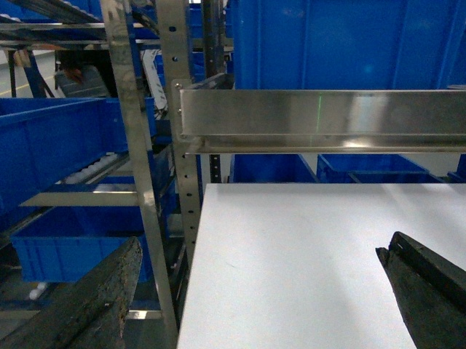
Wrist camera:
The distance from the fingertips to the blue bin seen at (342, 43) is 16.4 inches.
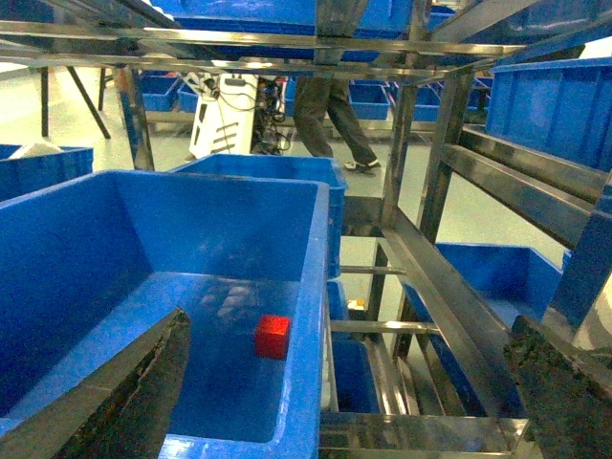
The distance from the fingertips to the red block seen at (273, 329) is 14.2 inches.
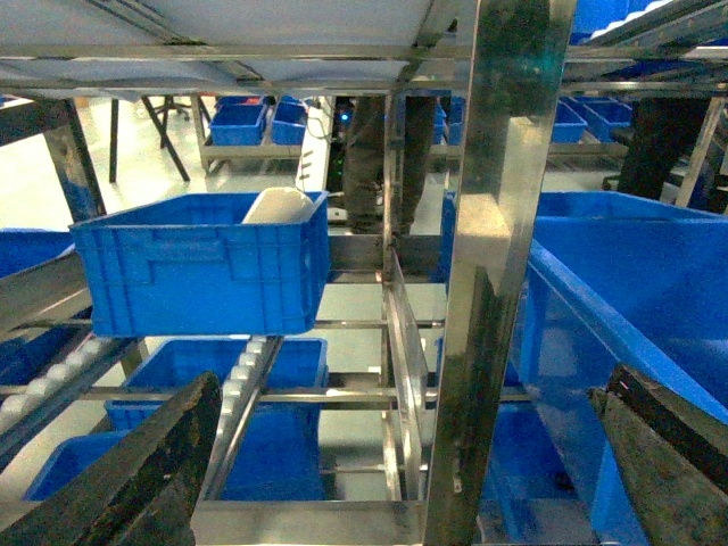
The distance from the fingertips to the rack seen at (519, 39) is 6.1 inches.
